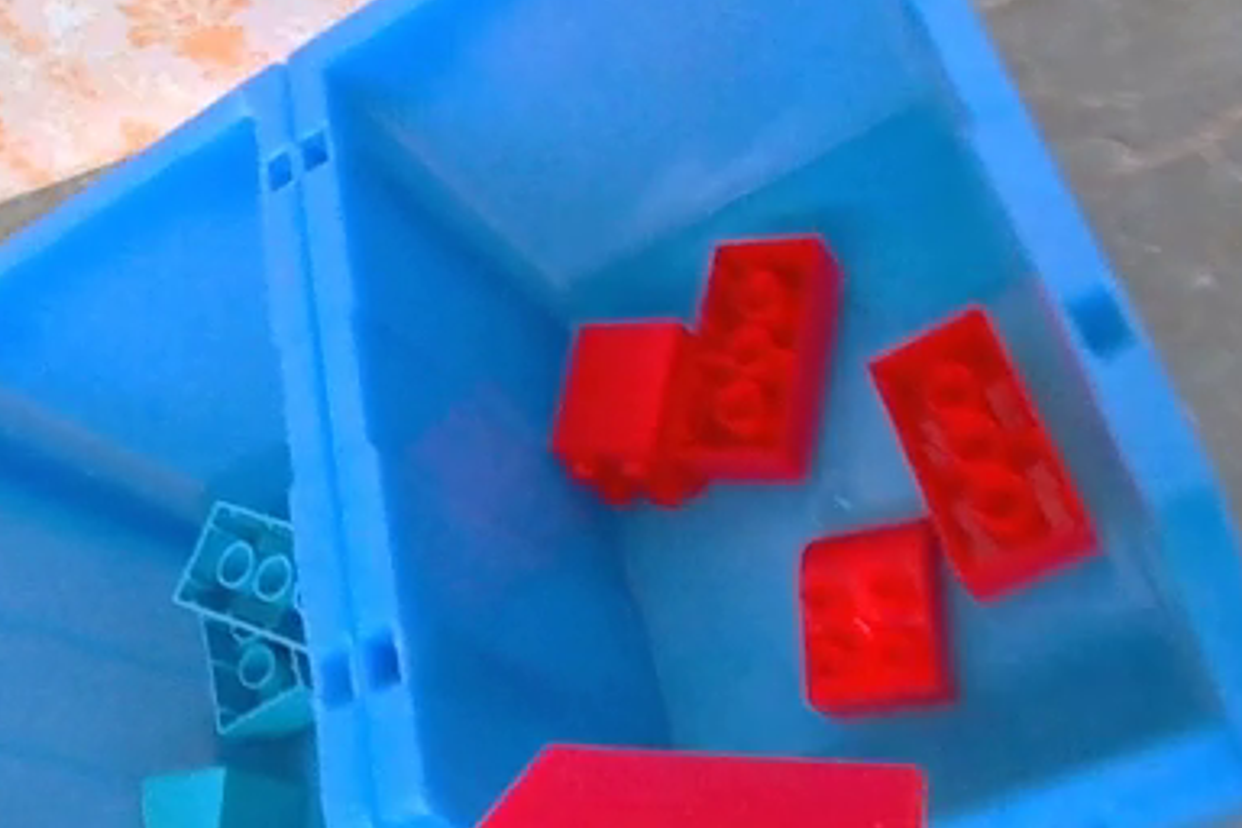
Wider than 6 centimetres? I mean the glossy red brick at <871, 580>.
no
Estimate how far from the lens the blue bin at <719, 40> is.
32.8 centimetres
